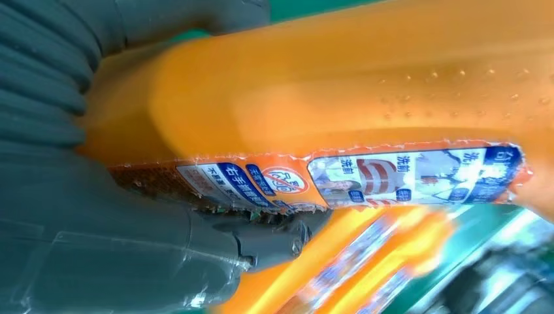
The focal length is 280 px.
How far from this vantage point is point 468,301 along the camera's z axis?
725 mm

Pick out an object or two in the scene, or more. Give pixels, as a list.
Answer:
- held bottle (366,86)

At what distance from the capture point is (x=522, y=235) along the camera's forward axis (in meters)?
0.764

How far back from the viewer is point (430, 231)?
0.398 m

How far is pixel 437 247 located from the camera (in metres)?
0.404
